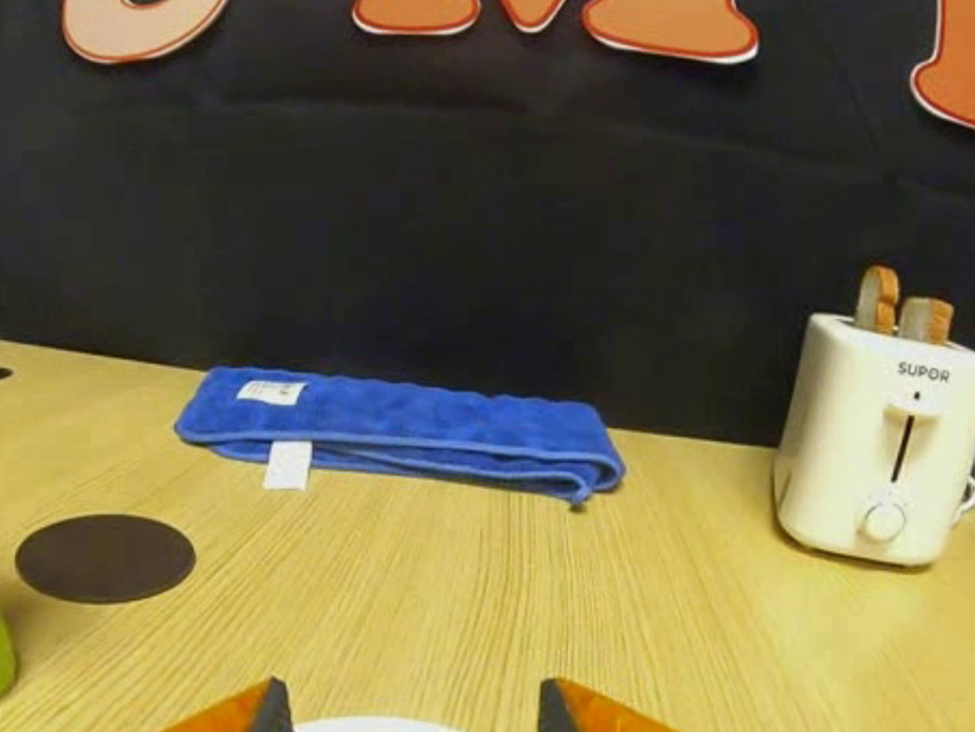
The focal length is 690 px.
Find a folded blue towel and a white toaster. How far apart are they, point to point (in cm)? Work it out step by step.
Folded blue towel: at (401, 431), depth: about 53.5 cm
White toaster: at (885, 442), depth: about 35.8 cm
Offset across the image: about 30.5 cm
Depth offset = 53.5 - 35.8 = 17.7 cm
Straight-line distance = sqrt(offset across the image^2 + depth offset^2) = sqrt(30.5^2 + 17.7^2) = 35.3 cm
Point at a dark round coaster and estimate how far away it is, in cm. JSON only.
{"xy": [104, 558], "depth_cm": 32.9}
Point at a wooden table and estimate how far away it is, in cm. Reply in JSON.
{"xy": [745, 679], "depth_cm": 26.3}
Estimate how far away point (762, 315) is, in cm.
58.4
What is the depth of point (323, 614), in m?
0.306
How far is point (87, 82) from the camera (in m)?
0.695
